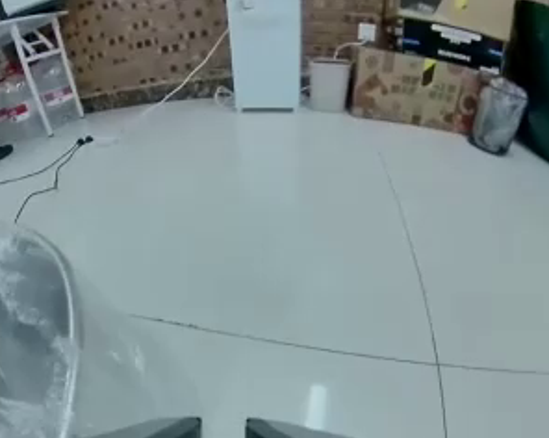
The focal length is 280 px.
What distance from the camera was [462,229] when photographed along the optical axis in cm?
65.3

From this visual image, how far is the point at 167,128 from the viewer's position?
1.24 m

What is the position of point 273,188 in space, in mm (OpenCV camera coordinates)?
(-2, -83, 770)

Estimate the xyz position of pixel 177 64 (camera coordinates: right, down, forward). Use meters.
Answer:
(-0.558, -0.979, 1.621)

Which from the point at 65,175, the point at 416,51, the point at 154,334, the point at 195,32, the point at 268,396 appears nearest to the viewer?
the point at 268,396

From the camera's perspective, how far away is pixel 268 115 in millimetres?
1325

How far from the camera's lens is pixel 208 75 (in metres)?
1.64

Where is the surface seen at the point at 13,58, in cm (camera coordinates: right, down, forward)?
(-187.4, -137.6, 152.6)

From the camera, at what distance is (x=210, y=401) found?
315mm

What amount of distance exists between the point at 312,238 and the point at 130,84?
5.824 ft

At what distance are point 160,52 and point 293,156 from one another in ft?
4.24

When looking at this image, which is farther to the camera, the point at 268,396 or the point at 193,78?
the point at 193,78

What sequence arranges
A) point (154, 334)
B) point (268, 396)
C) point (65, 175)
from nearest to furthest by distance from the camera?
point (268, 396) < point (154, 334) < point (65, 175)

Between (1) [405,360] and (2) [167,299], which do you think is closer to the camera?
(1) [405,360]

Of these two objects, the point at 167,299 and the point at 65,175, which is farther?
the point at 65,175

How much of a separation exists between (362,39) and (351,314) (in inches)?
61.38

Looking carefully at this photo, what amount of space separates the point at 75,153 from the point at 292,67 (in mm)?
1054

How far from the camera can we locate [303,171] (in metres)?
0.85

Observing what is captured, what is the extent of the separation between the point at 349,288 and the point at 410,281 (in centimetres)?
12.6

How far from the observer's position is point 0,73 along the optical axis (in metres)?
1.54

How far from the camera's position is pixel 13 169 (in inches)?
42.71

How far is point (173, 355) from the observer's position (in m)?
0.37

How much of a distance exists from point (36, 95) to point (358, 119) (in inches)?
71.56
